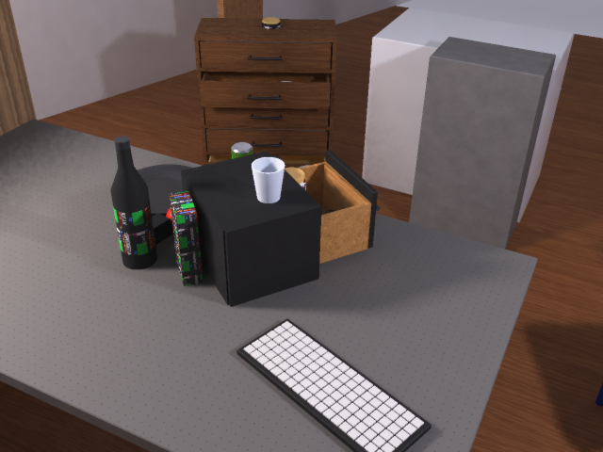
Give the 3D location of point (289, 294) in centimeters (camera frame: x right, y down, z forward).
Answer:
(-2.5, 14.4, 143.8)

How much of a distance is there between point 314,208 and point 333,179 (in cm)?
24.4

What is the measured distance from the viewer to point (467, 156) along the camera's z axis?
9.122 ft

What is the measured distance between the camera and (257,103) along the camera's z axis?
3.065 m

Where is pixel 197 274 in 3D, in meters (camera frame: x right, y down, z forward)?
(-0.221, 0.103, 1.447)

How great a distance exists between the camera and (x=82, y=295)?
4.679ft

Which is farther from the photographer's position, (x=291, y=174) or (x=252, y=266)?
(x=291, y=174)

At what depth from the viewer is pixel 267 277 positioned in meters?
1.406

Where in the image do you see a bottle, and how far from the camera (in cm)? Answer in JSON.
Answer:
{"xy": [132, 211], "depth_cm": 141.2}

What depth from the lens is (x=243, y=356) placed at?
1.273 m

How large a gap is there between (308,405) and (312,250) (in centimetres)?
36.0

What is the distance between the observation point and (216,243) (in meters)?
1.365

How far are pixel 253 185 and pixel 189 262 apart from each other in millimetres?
208

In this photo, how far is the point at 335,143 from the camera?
12.351ft

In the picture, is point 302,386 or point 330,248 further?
point 330,248

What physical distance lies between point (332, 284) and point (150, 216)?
1.363 feet

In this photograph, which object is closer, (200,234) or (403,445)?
(403,445)

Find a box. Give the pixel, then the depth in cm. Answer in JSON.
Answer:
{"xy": [187, 237], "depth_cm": 138.7}

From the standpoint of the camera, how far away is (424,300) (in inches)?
56.15
